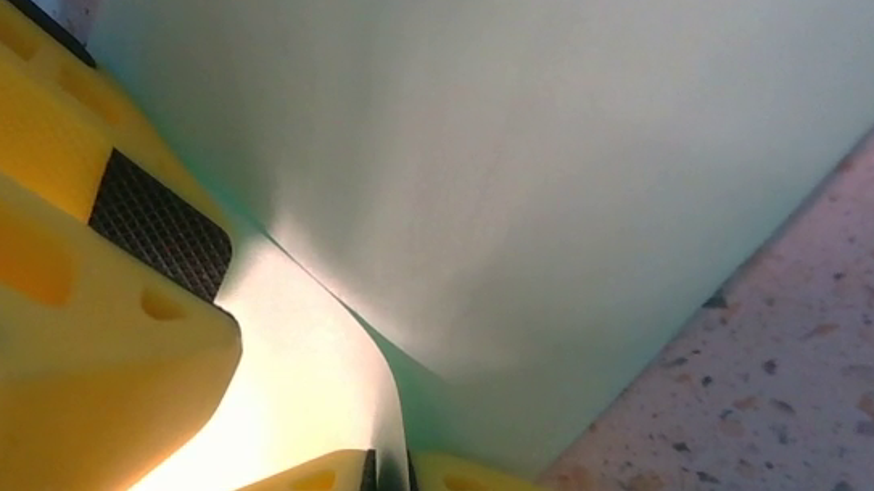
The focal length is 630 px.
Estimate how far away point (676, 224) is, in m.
0.07
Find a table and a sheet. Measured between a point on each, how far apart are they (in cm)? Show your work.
Table: at (762, 385), depth ~ 7.2 cm
Sheet: at (536, 94), depth ~ 7.5 cm
Offset in the image plane ~ 4.2 cm
Depth offset = 7.5 - 7.2 = 0.3 cm
Straight-line distance = sqrt(offset in the image plane**2 + depth offset**2) = sqrt(4.2**2 + 0.3**2) = 4.2 cm
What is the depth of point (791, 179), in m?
0.07
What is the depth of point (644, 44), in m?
0.07
